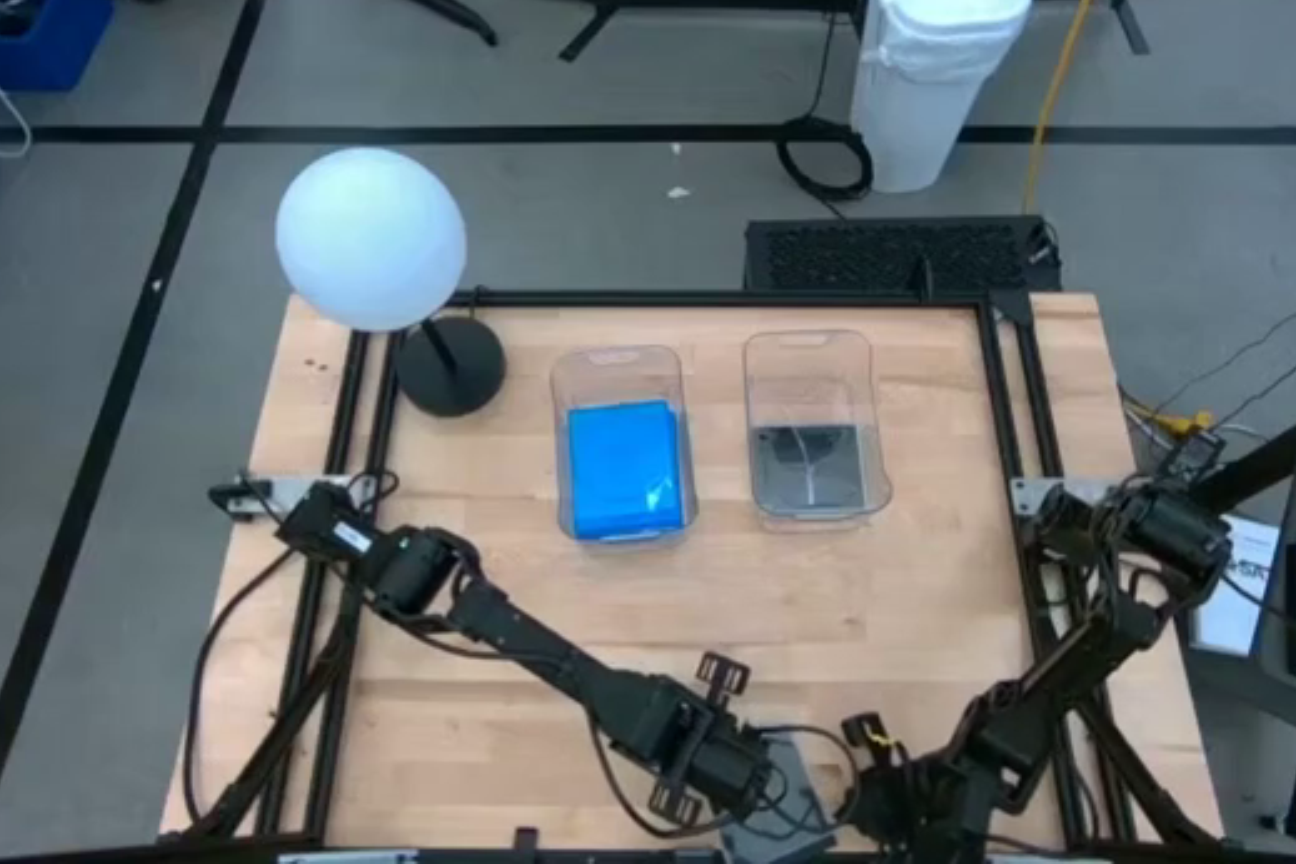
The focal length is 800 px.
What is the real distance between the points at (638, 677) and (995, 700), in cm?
34.3
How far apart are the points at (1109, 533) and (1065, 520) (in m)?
0.222
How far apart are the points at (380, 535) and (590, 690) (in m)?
0.263
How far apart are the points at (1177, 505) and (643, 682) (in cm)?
47.7
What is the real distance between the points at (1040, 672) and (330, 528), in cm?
72.5
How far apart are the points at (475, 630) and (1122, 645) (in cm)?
53.7
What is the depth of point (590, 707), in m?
0.700
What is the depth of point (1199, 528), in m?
0.643
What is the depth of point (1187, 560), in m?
0.645
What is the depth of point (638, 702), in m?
0.709
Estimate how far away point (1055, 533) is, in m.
0.896
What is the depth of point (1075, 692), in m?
0.688
